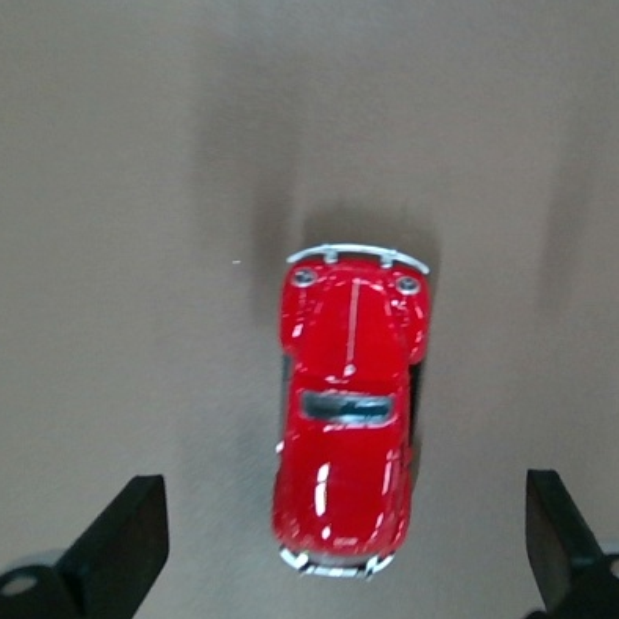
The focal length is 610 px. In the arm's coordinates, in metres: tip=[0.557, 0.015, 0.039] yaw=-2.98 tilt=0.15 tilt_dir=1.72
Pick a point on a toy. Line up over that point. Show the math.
Toy: at (346, 406)
Where the gripper would land: (353, 453)
Gap right in the image ≈ -0.001 m
Gap up in the image ≈ 0.014 m
Image right, in the arm's axes = (cos(yaw), sin(yaw)) = (cos(-2.98), sin(-2.98)) = (-0.987, -0.161)
Image up, in the arm's axes = (-sin(yaw), cos(yaw)) = (0.161, -0.987)
Move = gap right × image right + gap up × image up = -0.001 × (-0.987, -0.161) + 0.014 × (0.161, -0.987) = (0.003, -0.014) m
Goal = tip + move = (0.557, 0.015) + (0.003, -0.014) = (0.560, 0.001) m
Distance to move = √(0.003² + (-0.014)²) = 0.014 m
Lined up to begin with (within 0.02 m)? 0.014 < 0.02, so yes
